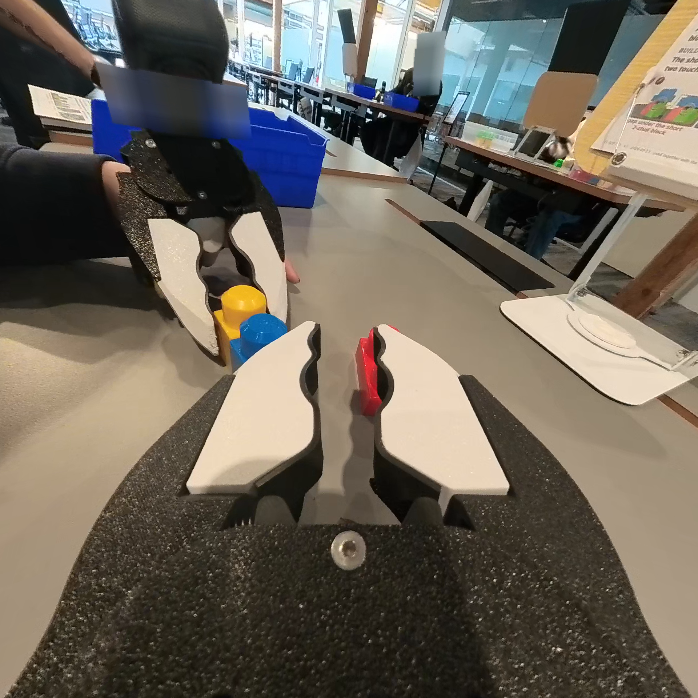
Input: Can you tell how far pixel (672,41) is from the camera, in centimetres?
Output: 29.0 centimetres
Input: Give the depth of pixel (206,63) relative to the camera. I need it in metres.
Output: 0.141 metres
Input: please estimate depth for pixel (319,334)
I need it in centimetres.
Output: 11.9 centimetres
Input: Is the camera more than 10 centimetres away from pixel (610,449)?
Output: yes
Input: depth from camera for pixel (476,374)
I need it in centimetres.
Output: 26.3 centimetres
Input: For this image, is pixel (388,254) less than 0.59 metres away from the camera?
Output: yes
